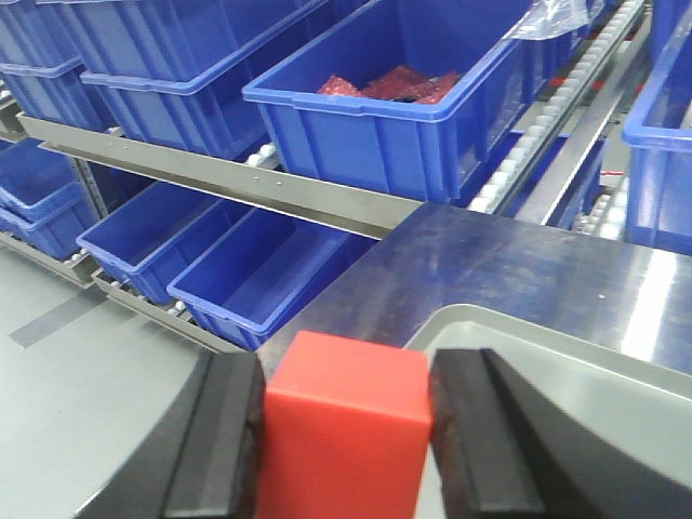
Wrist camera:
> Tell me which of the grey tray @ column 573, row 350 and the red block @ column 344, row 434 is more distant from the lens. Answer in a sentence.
My answer is the grey tray.
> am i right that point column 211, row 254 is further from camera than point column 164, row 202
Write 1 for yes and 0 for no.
0
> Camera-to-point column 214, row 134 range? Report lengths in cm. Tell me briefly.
Somewhere near 95.9 cm.
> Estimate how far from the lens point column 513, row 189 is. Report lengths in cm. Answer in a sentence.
It's 77.9 cm away.
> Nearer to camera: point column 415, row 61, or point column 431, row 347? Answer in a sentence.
Point column 431, row 347 is nearer the lens.
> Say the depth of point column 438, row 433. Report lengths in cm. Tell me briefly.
About 10.1 cm from the camera.
